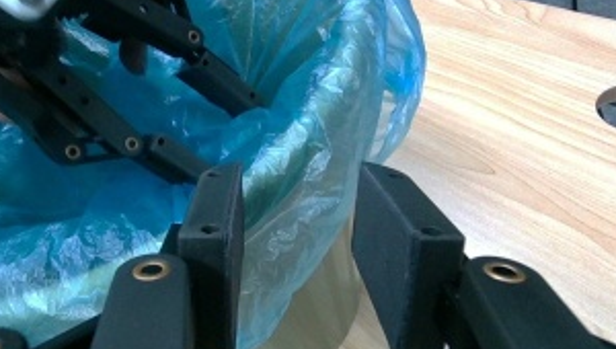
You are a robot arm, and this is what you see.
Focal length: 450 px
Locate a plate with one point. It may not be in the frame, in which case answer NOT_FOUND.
NOT_FOUND
What depth would a depth sensor at the camera report for point (x=598, y=87)? Roughly is fine.
~36 cm
Can you tell how far point (x=165, y=173) is from the camera? Roughly is fine.
~18 cm
Point to a small bin, then give the depth in cm. It may not be in the frame, in which case answer NOT_FOUND.
(x=304, y=339), 24 cm
